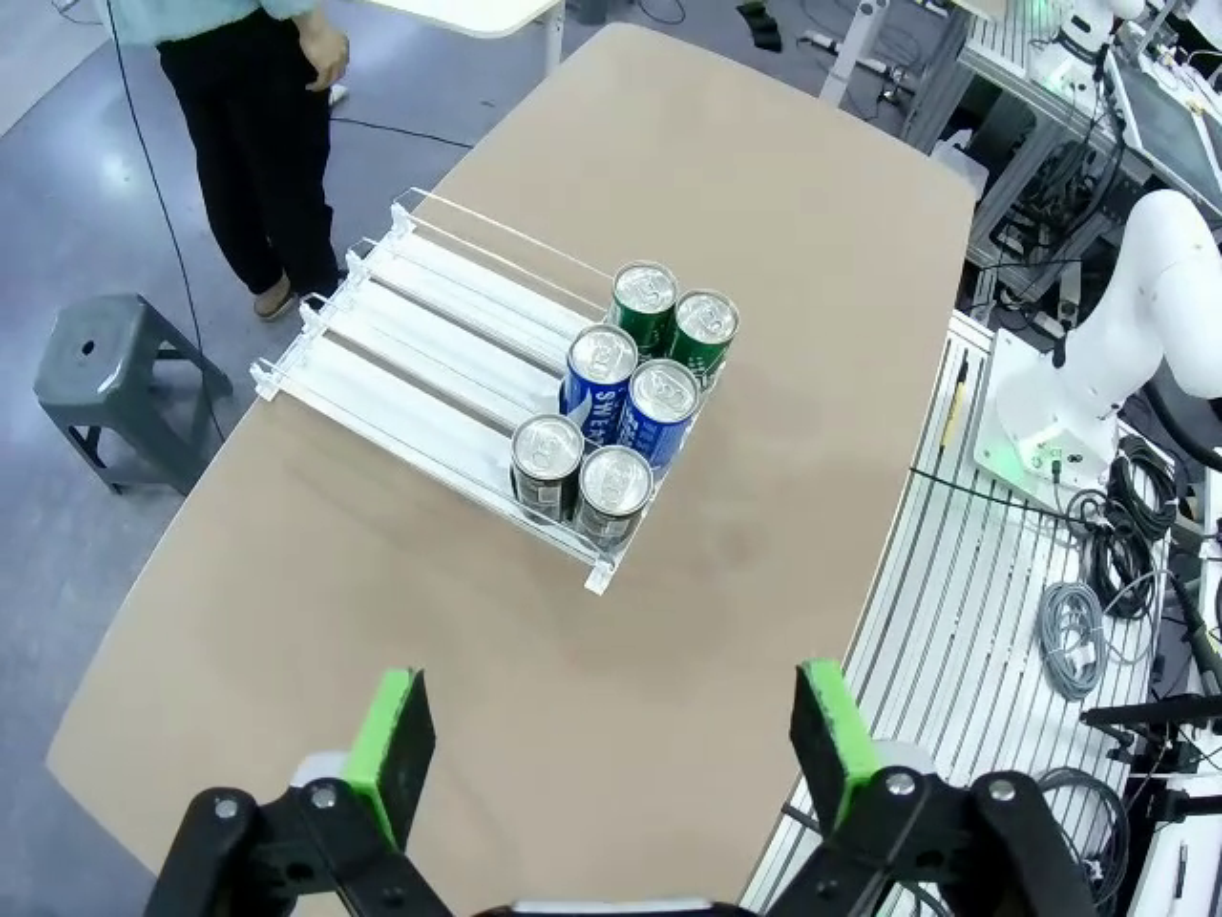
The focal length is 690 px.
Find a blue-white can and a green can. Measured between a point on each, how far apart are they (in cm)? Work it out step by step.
Blue-white can: at (663, 390), depth ≈ 49.0 cm
Green can: at (646, 287), depth ≈ 52.6 cm
Gap across the image ≈ 8.6 cm
Depth gap = 52.6 - 49.0 = 3.6 cm
Distance = √(gap across the image² + depth gap²) = √(8.6² + 3.6²) = 9.3 cm
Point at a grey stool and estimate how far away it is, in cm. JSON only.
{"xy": [107, 342], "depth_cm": 109.9}
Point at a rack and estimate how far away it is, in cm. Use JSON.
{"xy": [430, 354], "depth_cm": 63.4}
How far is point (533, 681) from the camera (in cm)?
54.0
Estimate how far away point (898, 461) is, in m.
0.658
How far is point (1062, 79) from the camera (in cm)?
126.0
